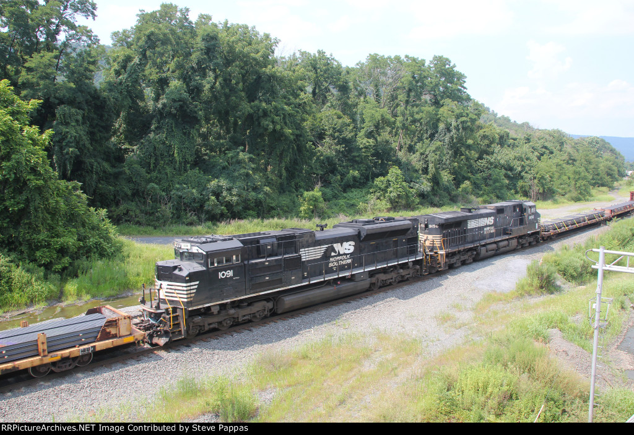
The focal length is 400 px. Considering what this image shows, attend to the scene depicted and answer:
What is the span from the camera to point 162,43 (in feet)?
91.4

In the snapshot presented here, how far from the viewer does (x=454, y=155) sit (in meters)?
45.8

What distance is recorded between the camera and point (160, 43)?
27.6 m

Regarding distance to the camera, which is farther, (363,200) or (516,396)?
(363,200)

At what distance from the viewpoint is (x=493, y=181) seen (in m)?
53.2

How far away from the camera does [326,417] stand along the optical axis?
23.0 feet

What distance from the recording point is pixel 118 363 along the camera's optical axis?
9.45m

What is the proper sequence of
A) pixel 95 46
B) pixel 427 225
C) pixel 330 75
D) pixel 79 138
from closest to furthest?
pixel 427 225
pixel 79 138
pixel 95 46
pixel 330 75

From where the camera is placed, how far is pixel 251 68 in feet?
101

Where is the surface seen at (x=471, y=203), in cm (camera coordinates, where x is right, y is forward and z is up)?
(1830, 4703, 169)

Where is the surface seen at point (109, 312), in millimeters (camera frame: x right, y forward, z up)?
(-5646, 10789, -2591)

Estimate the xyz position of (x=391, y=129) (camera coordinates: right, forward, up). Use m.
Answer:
(8.68, 46.19, 10.30)

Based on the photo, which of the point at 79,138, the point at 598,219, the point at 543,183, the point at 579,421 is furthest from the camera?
the point at 543,183

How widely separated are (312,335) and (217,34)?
2493cm

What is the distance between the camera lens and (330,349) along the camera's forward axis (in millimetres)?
10117

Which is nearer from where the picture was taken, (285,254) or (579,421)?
(579,421)

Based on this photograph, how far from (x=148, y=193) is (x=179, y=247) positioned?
17.6 m

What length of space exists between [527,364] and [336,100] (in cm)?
3702

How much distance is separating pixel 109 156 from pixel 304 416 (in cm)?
2520

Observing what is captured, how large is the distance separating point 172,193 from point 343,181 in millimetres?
17149

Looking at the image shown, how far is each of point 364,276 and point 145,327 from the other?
7.73m

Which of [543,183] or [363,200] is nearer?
[363,200]

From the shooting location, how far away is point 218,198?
28.2 metres
